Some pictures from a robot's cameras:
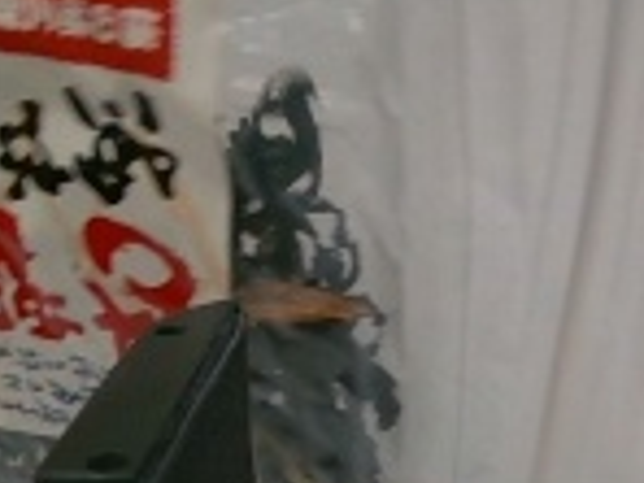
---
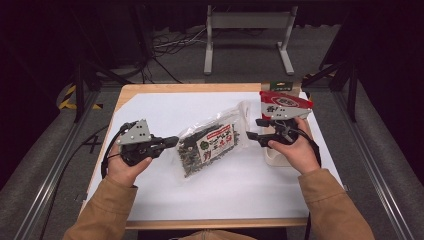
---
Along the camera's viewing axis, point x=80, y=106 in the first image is 0.150 metres out.
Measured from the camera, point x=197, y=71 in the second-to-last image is 0.141 metres away.
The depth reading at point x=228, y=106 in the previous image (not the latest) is 0.142 metres.
